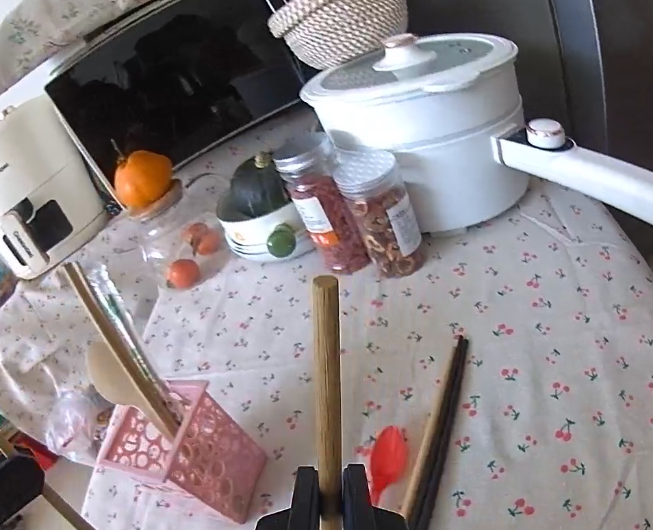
depth at the spot at 356,83	39.6 centimeters
nearer to lens (the spot at 452,101 / the spot at 157,273)	The spot at 452,101
the spot at 59,219 camera depth	61.9 centimeters
measured depth of the spot at 237,219	50.2 centimeters
foreground pick, the spot at 372,200 vs the spot at 40,342	The spot at 372,200
the spot at 356,83 to the spot at 372,200 straight line	12.9 centimeters
